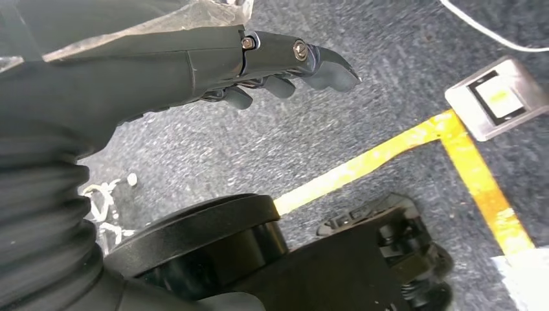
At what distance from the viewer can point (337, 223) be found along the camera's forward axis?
2.104 ft

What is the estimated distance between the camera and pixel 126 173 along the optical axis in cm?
108.7

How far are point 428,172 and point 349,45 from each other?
0.326 metres

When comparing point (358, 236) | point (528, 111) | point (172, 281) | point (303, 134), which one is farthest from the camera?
point (303, 134)

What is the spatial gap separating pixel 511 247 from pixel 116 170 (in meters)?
1.239

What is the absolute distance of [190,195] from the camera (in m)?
0.914

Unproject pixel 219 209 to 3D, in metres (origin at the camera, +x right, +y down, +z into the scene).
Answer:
(-0.029, 0.029, 0.144)

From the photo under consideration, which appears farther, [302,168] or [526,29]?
[302,168]

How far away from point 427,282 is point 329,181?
17.96 inches

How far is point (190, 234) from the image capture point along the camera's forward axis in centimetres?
13.4

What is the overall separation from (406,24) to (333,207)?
424mm

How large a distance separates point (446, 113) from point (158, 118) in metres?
0.875

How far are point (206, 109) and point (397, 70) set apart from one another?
0.556 metres

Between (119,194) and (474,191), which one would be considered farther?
(119,194)

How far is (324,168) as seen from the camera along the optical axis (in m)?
0.670

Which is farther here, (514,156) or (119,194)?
(119,194)

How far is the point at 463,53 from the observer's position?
52.3cm

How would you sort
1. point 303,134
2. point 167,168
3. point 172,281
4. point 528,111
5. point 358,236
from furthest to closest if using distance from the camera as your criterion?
1. point 167,168
2. point 303,134
3. point 528,111
4. point 358,236
5. point 172,281

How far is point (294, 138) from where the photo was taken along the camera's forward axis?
711 mm

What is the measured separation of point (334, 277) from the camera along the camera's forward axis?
0.512 ft

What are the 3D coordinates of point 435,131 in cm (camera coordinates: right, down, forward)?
(31.4, -4.3, 54.6)

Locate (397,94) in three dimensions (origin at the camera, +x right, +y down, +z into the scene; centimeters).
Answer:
(25.5, -12.4, 58.2)

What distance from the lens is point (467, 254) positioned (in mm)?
518
